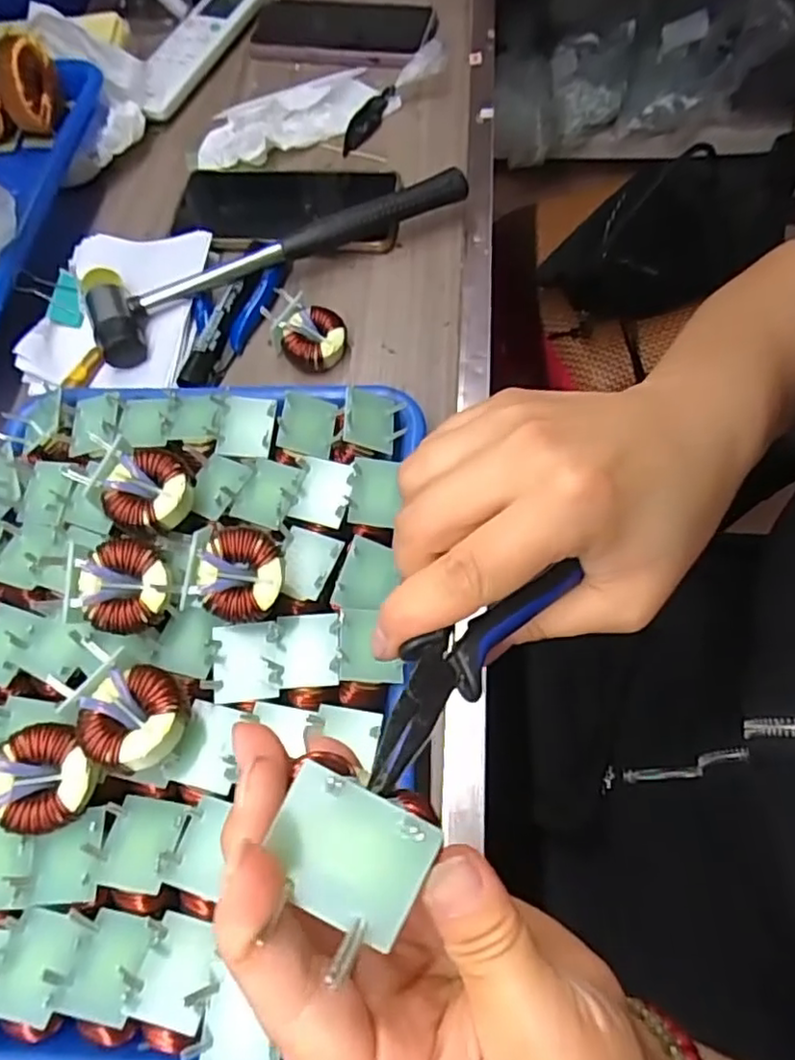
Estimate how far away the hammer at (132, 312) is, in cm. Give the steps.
Edges: (85, 305), (467, 195)
Real span across the line of sight ~ 27.4 cm
Apparent span = sqrt((467 - 85)**2 + (305 - 195)**2) = 398 px
Focal length ~ 650 px
Distance = focal length * real span / apparent span = 650 * 27.4 / 398 = 44.7 cm
